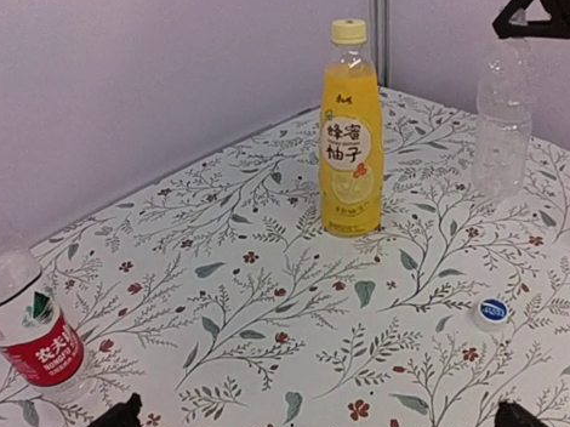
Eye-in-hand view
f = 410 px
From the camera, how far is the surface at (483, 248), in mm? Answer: ~399 mm.
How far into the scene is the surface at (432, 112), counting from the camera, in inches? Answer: ~27.0 in.
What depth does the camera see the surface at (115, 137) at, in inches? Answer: ~21.3 in.
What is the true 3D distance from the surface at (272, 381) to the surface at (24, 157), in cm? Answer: ~41.5 cm.
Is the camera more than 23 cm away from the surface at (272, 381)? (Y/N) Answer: Y.
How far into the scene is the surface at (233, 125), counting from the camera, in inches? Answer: ~26.5 in.
